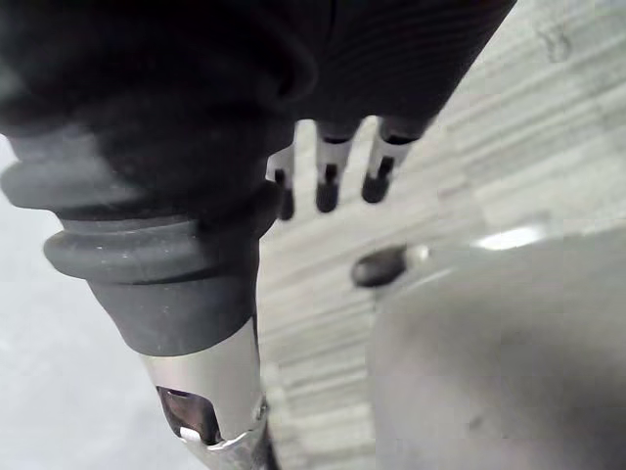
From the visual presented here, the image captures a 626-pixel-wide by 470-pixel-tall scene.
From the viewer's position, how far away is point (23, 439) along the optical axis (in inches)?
11.86

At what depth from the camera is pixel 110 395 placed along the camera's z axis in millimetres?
396

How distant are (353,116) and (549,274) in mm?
145

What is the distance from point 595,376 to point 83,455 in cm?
48.0

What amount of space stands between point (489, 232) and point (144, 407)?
61.7cm

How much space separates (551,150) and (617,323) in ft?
1.614

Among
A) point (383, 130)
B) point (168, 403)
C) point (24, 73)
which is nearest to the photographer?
point (24, 73)

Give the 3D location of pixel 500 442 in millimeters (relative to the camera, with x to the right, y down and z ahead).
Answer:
(74, 74, 110)

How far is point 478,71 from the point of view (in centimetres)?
51.0

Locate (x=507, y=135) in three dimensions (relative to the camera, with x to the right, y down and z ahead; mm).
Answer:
(342, -187, 498)

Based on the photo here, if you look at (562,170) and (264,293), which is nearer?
(562,170)

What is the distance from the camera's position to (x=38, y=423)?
318 millimetres

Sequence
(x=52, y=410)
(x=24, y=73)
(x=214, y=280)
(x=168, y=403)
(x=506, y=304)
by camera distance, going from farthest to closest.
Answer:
(x=52, y=410) → (x=506, y=304) → (x=168, y=403) → (x=214, y=280) → (x=24, y=73)

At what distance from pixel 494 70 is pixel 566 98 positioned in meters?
0.120

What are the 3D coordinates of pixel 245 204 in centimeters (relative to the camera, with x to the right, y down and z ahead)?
(-1.2, -0.9, 6.0)

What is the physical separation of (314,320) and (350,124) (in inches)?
21.76

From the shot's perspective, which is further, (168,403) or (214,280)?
(168,403)

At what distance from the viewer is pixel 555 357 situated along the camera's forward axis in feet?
0.388

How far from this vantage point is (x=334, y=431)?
0.598 meters

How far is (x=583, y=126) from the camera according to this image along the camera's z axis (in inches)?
18.24

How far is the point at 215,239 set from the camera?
0.061 meters

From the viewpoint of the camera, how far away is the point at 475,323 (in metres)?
0.151

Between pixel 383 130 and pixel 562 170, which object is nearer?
pixel 383 130
